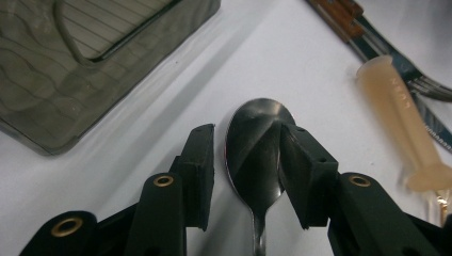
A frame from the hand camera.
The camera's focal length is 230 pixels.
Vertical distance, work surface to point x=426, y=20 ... 0.0 cm
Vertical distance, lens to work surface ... 10.9 cm
